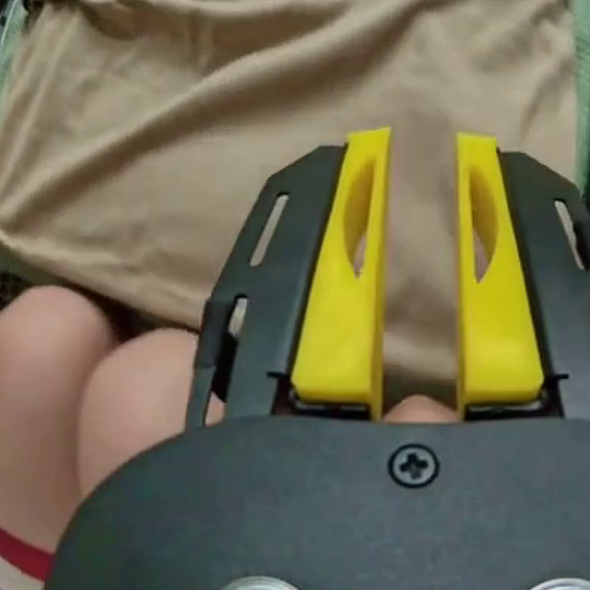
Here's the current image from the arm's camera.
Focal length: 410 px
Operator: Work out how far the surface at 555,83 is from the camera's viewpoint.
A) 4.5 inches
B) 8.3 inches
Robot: B)
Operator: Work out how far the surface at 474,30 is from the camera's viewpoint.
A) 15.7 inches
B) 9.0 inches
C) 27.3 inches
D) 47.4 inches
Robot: B)
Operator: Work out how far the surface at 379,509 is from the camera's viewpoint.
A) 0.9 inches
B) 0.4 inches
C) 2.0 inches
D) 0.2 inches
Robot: C)
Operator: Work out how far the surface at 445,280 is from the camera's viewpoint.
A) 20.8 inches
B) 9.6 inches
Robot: B)
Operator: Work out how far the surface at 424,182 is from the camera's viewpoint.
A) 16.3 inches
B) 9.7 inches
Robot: B)
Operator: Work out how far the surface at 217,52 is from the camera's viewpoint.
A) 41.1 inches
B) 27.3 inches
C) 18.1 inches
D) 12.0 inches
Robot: D)
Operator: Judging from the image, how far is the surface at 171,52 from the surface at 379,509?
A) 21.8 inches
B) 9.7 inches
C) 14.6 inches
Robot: C)
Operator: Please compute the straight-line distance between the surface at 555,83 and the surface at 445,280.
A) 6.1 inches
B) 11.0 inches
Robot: A)
